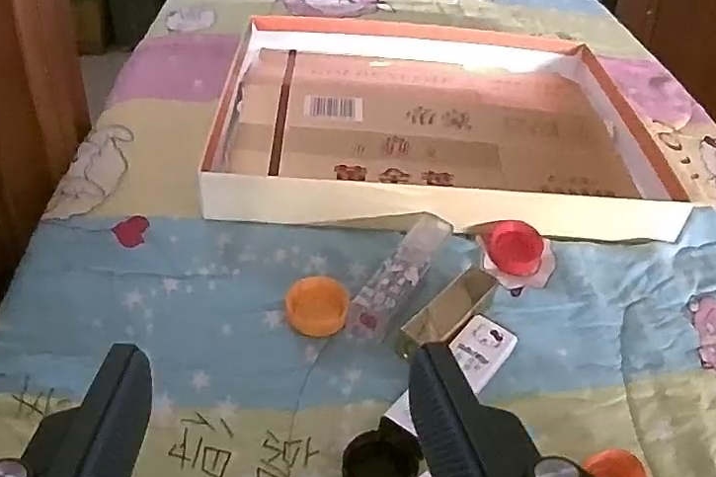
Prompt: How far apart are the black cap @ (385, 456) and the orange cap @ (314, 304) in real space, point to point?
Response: 0.08 metres

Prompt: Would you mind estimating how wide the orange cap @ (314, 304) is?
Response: 0.03 metres

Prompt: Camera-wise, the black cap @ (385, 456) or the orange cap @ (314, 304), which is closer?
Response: the black cap

